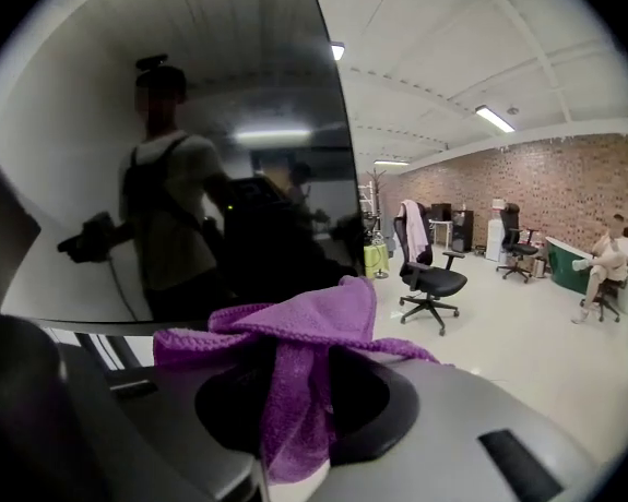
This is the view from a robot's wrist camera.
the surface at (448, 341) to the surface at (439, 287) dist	21in
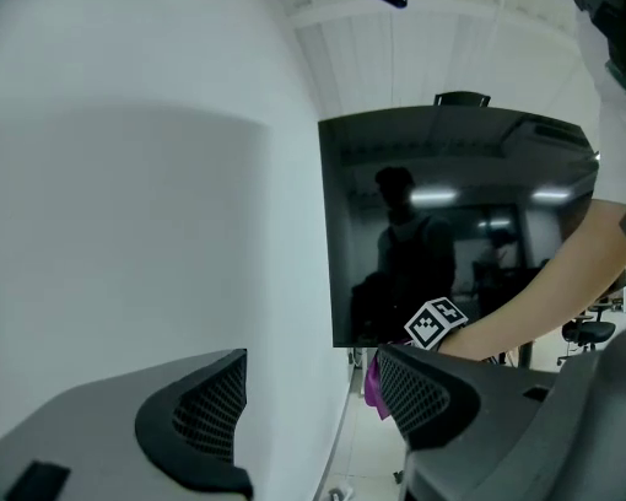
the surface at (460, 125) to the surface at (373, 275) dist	23in
